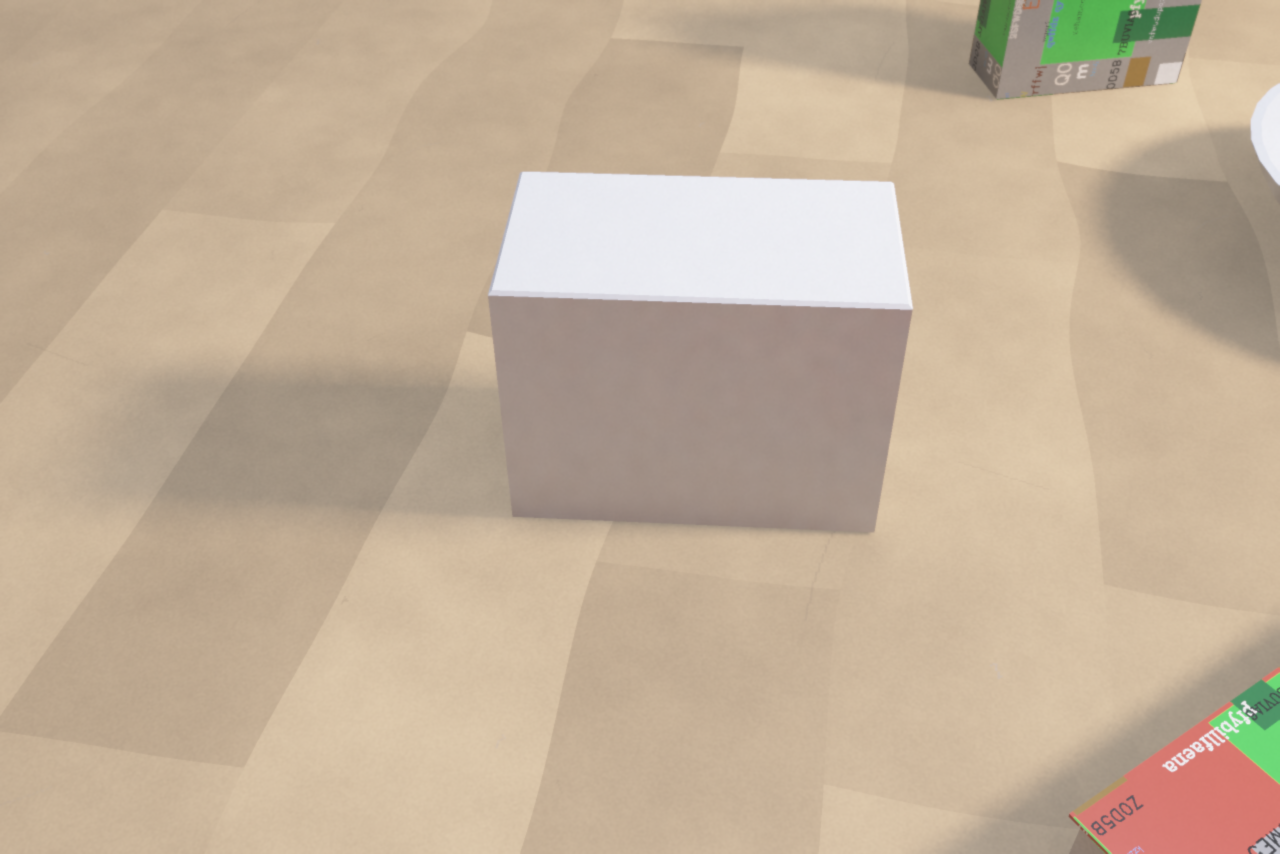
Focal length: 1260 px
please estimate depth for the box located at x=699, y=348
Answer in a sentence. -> The box located at x=699, y=348 sits about 26.2cm away.
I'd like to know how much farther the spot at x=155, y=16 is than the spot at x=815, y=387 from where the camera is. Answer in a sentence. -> It's 24.1cm deeper.
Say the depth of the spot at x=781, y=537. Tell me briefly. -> Looks like 29.6cm.
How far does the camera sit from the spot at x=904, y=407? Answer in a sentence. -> Its depth is about 32.9cm.
